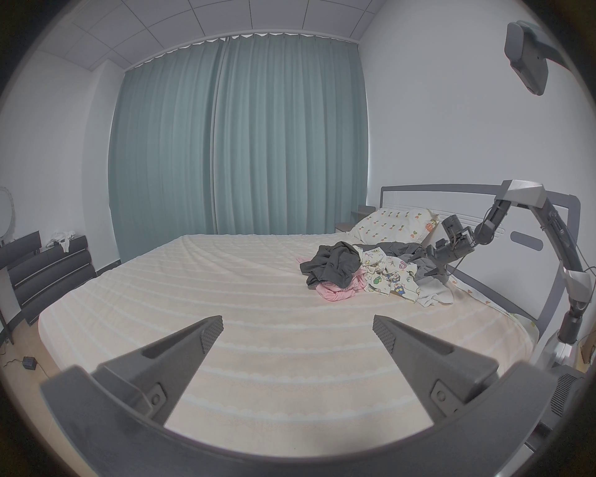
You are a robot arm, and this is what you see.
Comparing the surface at column 270, row 243 with the surface at column 349, row 286, the nearer to the camera is the surface at column 349, row 286.
The z-distance from the camera to the surface at column 272, row 164 is 153 cm.
Looking through the camera, the surface at column 233, row 142 is about 142 cm away.
From the lens, the surface at column 191, row 123 is about 130 cm away.
Of the surface at column 277, row 244 and the surface at column 274, row 112, the one farther from the camera is the surface at column 274, row 112.
